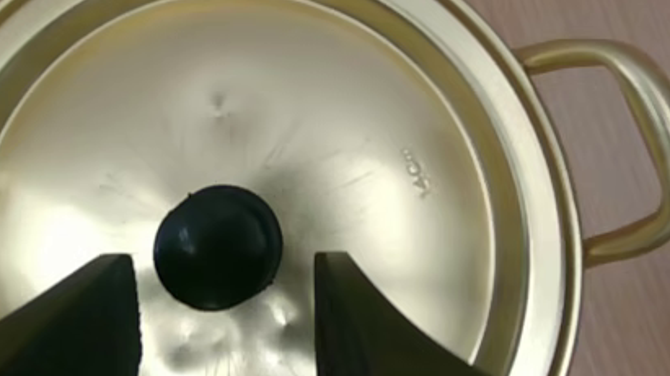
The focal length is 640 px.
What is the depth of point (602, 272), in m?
0.220
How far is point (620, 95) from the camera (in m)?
0.227
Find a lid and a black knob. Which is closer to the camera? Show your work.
Lid: at (269, 59), depth ≈ 16.2 cm
Black knob: at (219, 243), depth ≈ 12.9 cm
Compare the depths: 12.9 < 16.2
Answer: black knob
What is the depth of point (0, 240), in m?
0.158
